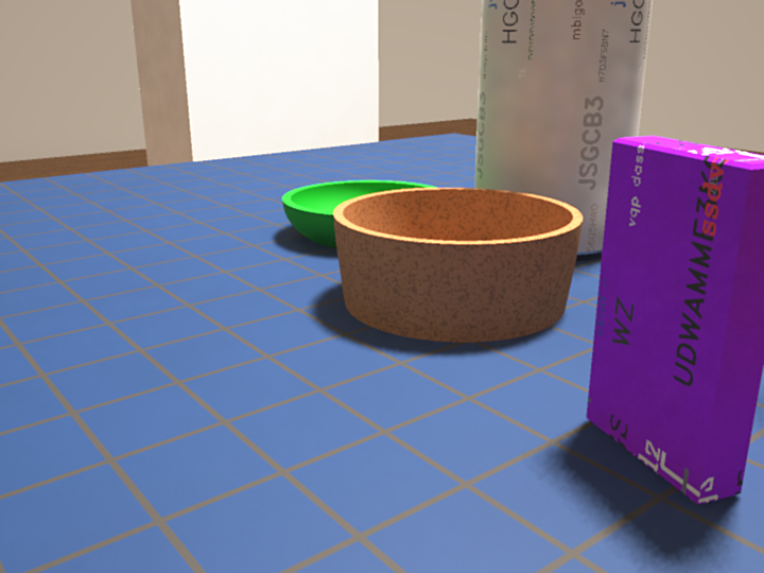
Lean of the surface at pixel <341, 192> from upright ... 14°
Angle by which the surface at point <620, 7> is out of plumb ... 0°
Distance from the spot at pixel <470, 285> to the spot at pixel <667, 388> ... 7.6 cm
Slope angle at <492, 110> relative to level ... 90°
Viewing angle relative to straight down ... 71°
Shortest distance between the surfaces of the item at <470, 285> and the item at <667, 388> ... 4.8 cm
